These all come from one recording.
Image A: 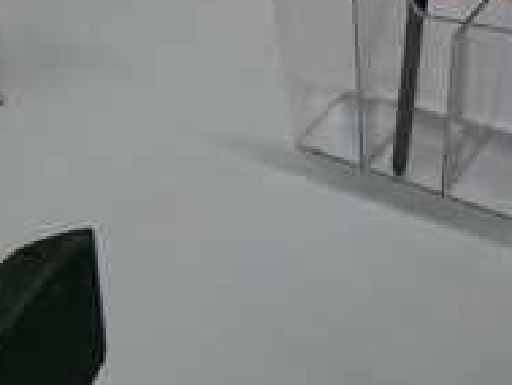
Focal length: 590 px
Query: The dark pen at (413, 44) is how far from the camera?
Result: 22.1 cm
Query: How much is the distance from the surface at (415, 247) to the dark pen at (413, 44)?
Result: 8.2 cm
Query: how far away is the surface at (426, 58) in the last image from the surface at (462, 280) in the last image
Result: 8.7 cm
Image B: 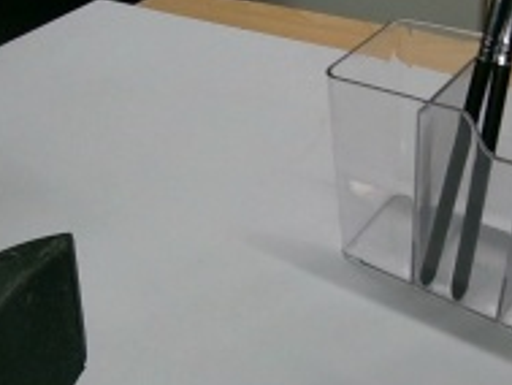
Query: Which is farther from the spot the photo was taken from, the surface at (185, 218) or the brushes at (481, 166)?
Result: the surface at (185, 218)
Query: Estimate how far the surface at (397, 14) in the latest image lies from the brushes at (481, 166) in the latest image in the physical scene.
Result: 150.7 cm
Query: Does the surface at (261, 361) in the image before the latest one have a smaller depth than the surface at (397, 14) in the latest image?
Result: yes
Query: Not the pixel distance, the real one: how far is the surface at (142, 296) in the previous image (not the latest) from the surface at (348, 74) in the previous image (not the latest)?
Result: 12.7 cm
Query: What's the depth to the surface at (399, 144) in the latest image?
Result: 22.7 cm
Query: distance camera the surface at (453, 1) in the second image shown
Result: 148.6 cm
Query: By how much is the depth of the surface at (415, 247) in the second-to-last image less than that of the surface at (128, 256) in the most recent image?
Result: 7.6 cm
